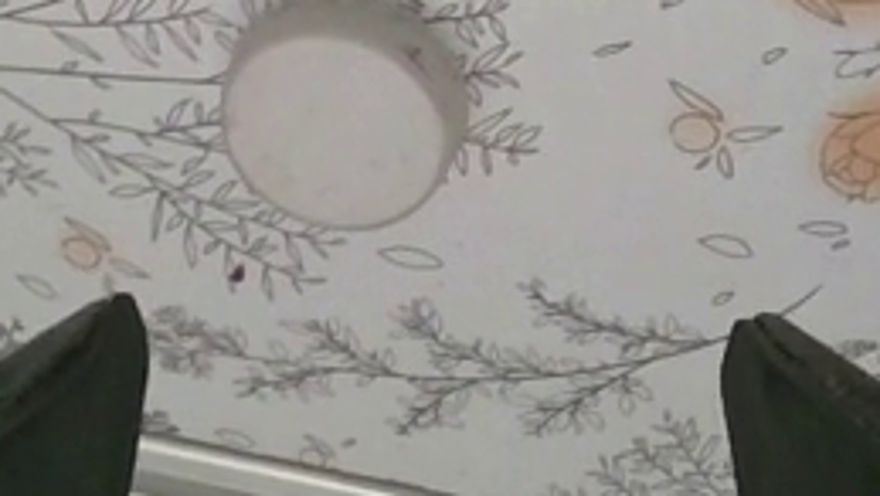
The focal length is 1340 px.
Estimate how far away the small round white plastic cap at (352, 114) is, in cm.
21.4
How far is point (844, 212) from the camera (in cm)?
22.3
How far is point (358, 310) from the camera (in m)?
0.25
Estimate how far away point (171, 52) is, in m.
0.23
